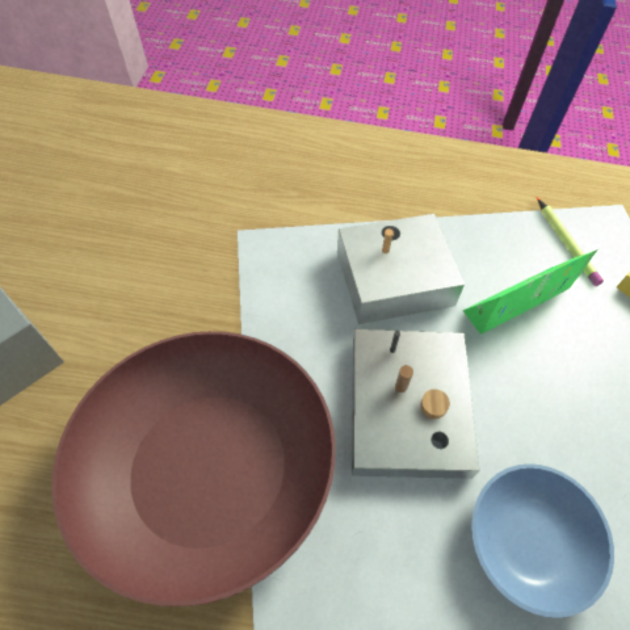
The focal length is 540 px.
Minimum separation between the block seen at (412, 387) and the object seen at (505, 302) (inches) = 1 inch
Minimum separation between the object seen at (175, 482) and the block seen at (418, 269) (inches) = 3 inches
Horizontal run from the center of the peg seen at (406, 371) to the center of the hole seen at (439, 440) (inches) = 2 inches
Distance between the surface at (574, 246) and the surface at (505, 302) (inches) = 5 inches
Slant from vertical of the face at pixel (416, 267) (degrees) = 90°
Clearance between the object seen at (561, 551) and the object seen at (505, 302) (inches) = 5 inches
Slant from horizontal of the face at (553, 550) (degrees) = 0°
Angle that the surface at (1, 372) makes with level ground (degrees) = 90°
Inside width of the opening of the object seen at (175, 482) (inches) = 7 inches
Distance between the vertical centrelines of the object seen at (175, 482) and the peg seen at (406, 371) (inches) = 6 inches
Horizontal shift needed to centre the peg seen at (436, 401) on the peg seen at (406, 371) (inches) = 1 inch
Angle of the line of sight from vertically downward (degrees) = 31°
